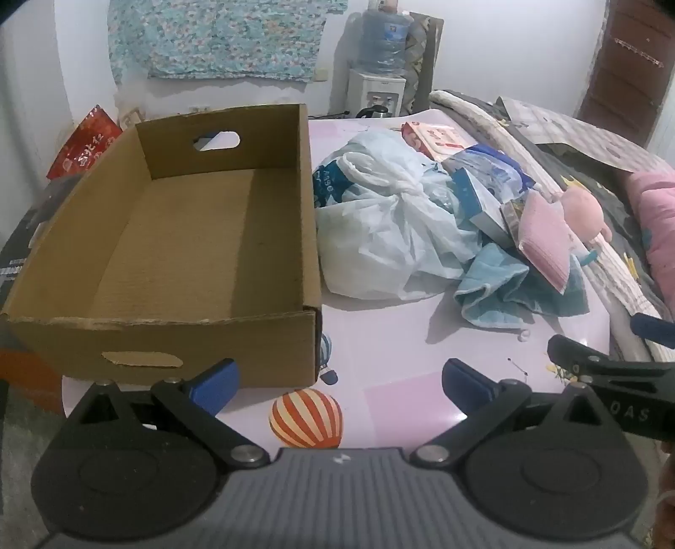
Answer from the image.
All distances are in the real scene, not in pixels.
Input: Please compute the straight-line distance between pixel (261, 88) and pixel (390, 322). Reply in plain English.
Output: About 1.822 metres.
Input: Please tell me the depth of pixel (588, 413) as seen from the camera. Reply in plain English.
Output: Approximately 0.067 metres.
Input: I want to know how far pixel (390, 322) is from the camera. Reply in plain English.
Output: Looks like 0.322 metres.
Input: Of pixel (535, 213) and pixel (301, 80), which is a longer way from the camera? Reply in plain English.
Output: Pixel (301, 80), I'd say.
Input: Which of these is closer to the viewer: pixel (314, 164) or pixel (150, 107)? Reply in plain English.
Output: That's pixel (314, 164).
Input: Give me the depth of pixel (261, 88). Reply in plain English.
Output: Roughly 1.566 metres from the viewpoint.
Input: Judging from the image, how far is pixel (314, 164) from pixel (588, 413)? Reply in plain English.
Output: It comes to 0.518 metres.
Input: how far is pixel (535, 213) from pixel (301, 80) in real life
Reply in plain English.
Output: They're about 1.777 metres apart.
